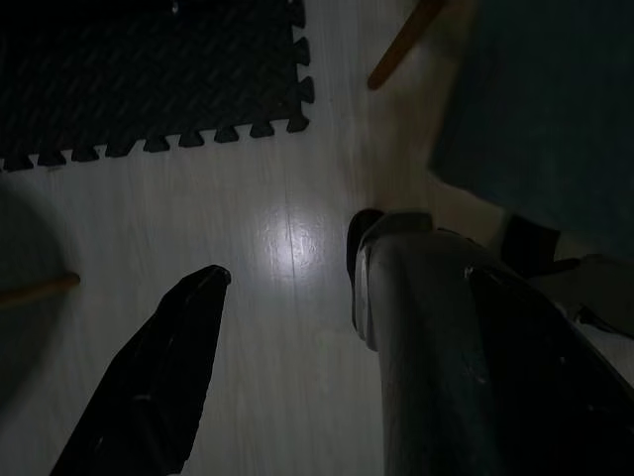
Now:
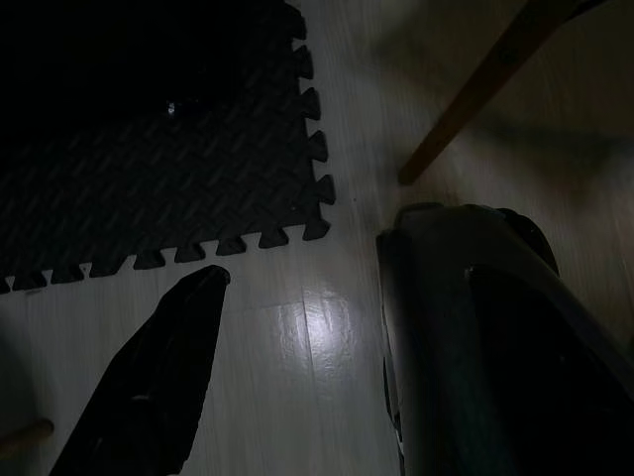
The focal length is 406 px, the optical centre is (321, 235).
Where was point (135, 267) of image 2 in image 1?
[144, 150]
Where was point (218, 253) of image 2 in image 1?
[215, 140]
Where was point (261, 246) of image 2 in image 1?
[251, 135]
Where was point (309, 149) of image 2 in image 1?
[294, 53]
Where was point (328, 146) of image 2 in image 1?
[310, 51]
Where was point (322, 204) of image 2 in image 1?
[303, 103]
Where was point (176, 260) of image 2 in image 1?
[180, 145]
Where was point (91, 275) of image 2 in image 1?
[106, 155]
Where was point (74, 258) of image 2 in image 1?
[91, 140]
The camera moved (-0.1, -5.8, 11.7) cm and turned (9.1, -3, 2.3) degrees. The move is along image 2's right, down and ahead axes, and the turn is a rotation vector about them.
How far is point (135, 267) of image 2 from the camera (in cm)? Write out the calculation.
Same point in image 1: (144, 150)
Lens distortion: small
Without the rotation = (144, 150) rotated by (-9.1, 3, -2.3) degrees = (170, 223)
Parallax in y = 223 - 267 = -44 px
Pixels from centre = 223 - 235 = -12 px
Depth = (focal length * move down - pixels from centre * move ahead) / parallax = (406 * (-5.8) - (-12) * 11.7) / (-44) = (-2354.8 - (-140.4)) / (-44) = -2214.4 / (-44) = 50.3 cm
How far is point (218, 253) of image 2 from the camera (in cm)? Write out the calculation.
Same point in image 1: (215, 140)
Lens distortion: small
Without the rotation = (215, 140) rotated by (-9.1, 3, -2.3) degrees = (237, 211)
Parallax in y = 211 - 253 = -42 px
Pixels from centre = 211 - 235 = -24 px
Depth = (focal length * move down - pixels from centre * move ahead) / parallax = (406 * (-5.8) - (-24) * 11.7) / (-42) = (-2354.8 - (-280.8)) / (-42) = -2074 / (-42) = 49.4 cm
